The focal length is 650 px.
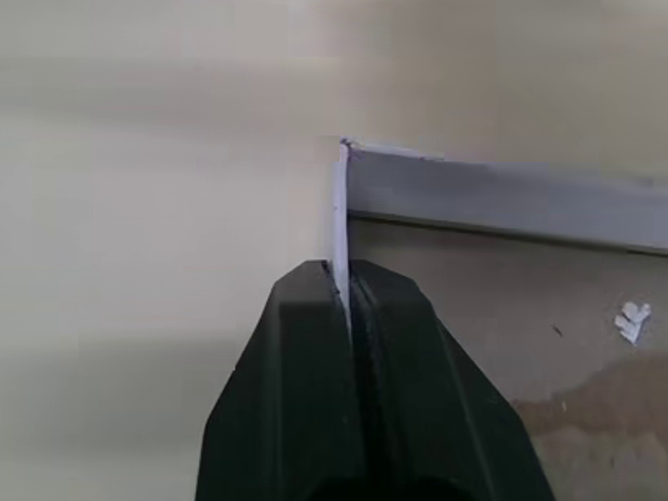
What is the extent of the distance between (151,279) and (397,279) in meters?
0.048

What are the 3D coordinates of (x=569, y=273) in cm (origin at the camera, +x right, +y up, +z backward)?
(4.2, -0.4, -11.9)

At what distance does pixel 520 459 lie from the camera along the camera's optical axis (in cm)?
6.3

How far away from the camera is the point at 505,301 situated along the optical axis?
0.113 m

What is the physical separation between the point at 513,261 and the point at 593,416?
0.028 meters

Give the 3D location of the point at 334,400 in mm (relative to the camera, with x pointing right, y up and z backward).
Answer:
(0, -15, -64)

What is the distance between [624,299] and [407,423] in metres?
0.072

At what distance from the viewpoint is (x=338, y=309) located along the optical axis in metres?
0.078

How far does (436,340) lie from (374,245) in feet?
0.140

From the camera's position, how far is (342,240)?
0.309 feet

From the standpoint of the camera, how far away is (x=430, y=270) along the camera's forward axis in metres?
0.113

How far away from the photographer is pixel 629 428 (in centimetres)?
10.9

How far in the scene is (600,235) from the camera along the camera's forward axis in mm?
121

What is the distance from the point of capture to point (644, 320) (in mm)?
118

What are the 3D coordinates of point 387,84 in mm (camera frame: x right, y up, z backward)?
(12, 36, -142)

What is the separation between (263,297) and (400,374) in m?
0.046

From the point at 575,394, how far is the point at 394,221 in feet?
0.136

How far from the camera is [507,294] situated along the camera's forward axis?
11.4cm
